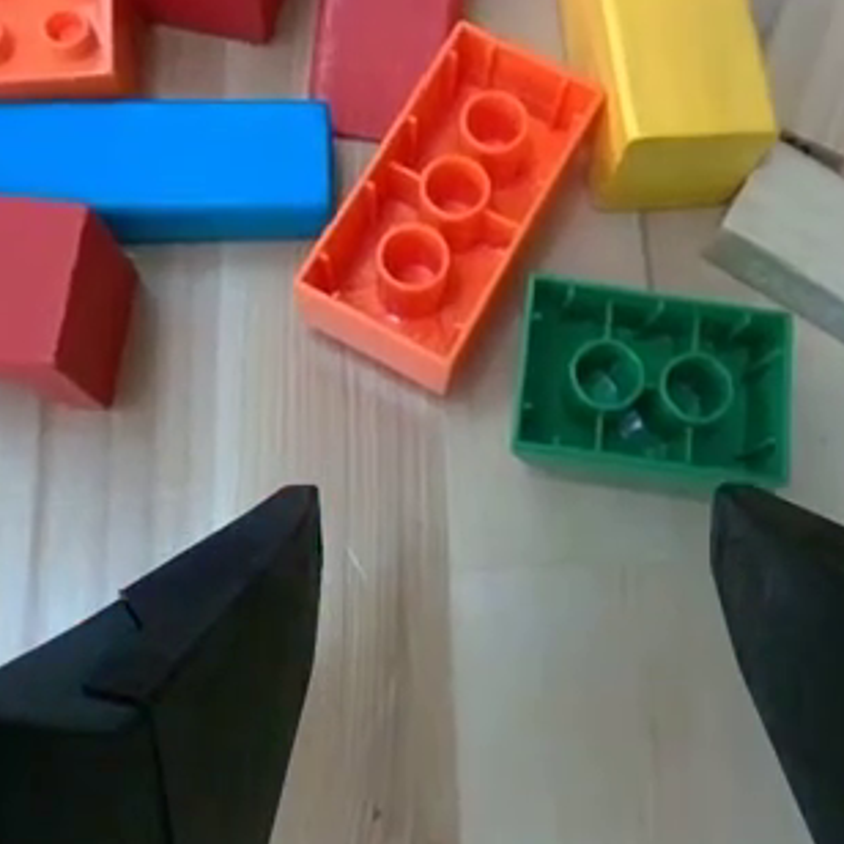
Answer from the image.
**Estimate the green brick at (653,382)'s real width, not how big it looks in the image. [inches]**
Approx. 1.3 inches.

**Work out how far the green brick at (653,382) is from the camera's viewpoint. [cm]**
Approx. 15.7 centimetres.

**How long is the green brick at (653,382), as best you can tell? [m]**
Approx. 0.048 metres.

